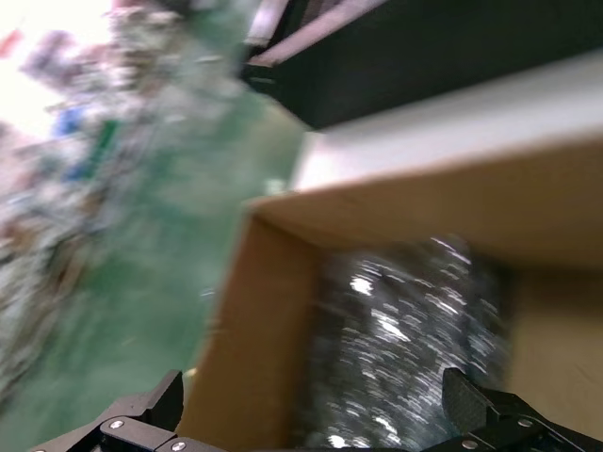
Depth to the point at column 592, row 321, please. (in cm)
Depth: 24.1 cm.
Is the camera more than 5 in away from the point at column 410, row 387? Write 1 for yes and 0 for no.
1
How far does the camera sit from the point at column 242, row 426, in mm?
I'd estimate 307 mm.
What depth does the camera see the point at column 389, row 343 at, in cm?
Maybe 31.2 cm.
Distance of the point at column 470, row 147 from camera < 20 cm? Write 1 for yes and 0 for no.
0
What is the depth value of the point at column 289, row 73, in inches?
It's roughly 18.7 in from the lens.
